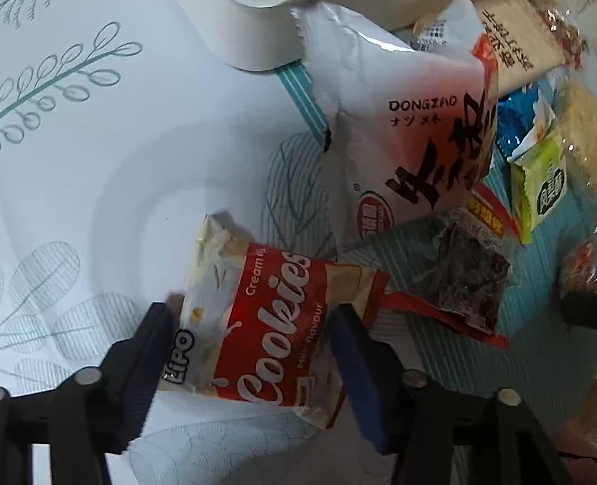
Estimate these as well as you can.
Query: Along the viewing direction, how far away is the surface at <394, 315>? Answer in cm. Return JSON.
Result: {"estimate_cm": 14.1}
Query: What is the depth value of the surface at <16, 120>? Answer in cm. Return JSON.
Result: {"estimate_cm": 10.0}
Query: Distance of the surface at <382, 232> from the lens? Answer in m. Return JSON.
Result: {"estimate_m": 0.141}
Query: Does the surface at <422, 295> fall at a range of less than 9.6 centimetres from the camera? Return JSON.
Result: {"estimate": false}
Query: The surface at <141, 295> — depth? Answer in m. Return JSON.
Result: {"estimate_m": 0.113}
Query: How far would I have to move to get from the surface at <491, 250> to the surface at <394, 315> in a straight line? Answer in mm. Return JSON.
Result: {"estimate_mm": 58}
